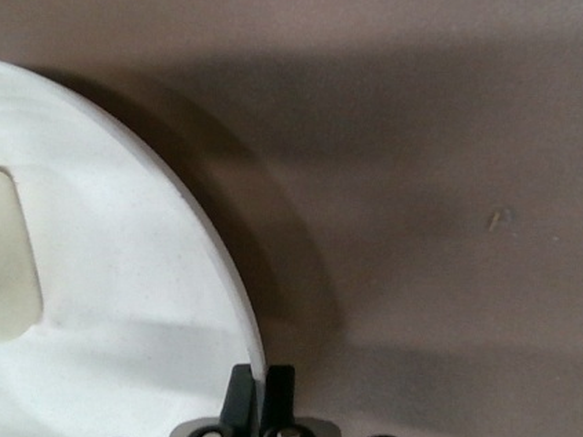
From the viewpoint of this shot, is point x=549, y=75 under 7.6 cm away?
no

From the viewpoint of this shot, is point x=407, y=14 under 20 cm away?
yes

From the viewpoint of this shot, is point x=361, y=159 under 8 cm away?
no

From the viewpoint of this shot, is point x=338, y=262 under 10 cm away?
no

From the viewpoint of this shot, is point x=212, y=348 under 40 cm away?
yes

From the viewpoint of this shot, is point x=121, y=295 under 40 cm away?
yes

